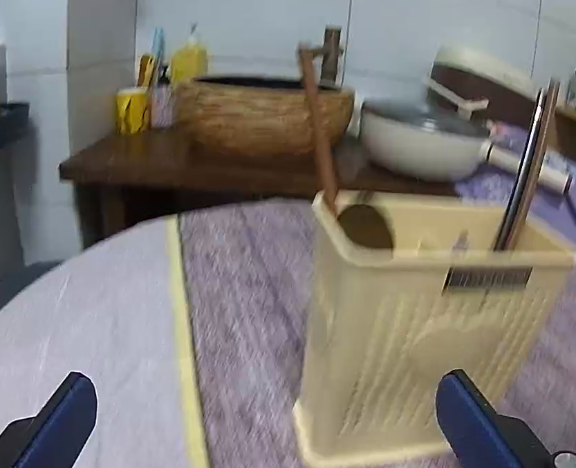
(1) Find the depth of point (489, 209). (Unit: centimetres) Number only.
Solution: 25.1
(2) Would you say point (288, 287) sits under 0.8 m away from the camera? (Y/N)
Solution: Y.
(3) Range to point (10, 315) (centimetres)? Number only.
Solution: 32.7
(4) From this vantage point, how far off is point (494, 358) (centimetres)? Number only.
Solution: 21.7
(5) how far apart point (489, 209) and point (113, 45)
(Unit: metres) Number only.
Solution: 0.989
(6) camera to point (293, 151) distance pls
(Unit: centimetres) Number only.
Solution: 81.0
